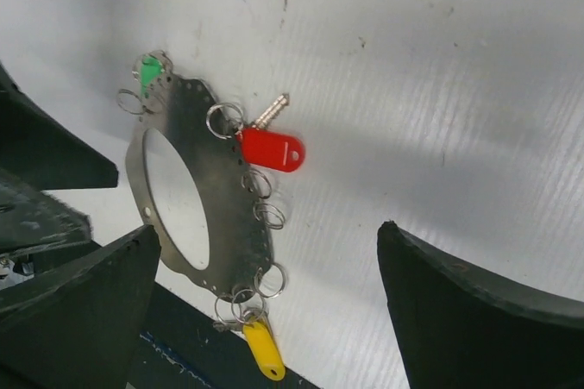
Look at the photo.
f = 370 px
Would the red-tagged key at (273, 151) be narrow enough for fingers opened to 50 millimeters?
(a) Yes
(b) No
(a) Yes
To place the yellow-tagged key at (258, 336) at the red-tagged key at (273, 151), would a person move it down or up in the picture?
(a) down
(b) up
(b) up
